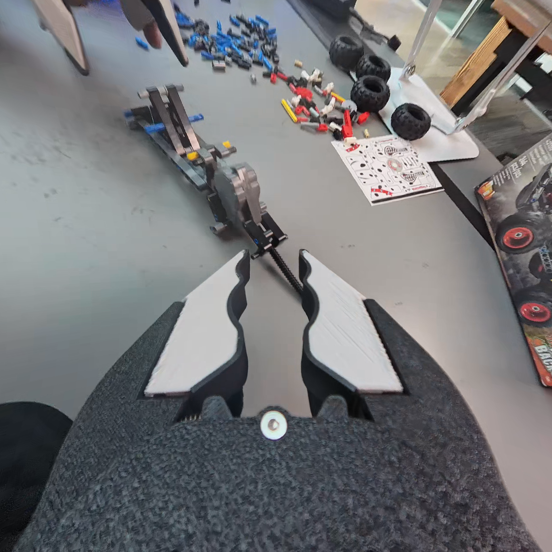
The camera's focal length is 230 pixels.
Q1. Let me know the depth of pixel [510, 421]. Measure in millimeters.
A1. 207mm

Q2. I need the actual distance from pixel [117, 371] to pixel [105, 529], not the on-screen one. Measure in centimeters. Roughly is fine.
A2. 4cm

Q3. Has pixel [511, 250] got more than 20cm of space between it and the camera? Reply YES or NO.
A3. YES

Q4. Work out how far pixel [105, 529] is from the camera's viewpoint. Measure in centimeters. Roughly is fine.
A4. 4cm

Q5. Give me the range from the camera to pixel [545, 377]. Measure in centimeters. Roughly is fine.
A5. 22cm

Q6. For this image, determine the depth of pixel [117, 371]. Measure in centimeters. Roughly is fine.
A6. 7cm

